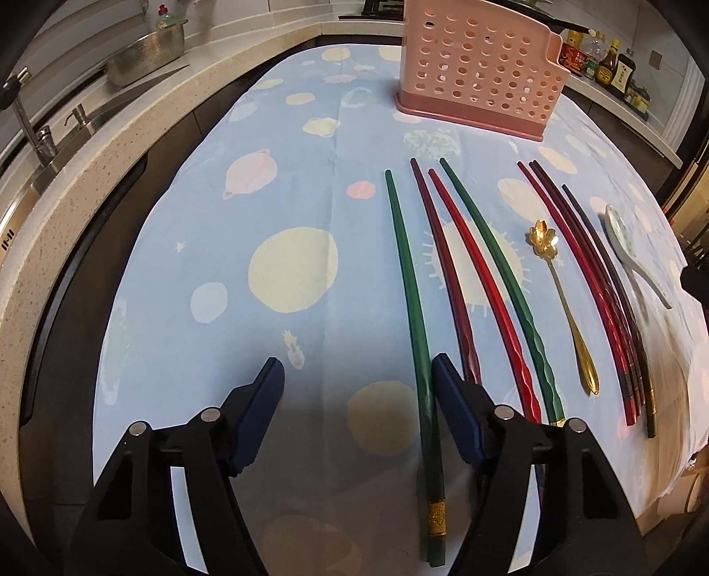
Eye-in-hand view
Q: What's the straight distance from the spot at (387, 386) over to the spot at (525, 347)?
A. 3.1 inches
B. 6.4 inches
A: A
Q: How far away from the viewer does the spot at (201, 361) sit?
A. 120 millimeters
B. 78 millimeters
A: A
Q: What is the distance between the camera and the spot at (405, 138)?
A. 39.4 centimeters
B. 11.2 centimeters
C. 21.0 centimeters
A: C
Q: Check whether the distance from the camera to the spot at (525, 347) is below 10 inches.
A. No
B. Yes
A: B
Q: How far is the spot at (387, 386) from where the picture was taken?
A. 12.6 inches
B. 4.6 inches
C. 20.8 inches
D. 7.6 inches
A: B
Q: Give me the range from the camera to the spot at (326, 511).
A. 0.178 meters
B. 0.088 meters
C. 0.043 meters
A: B
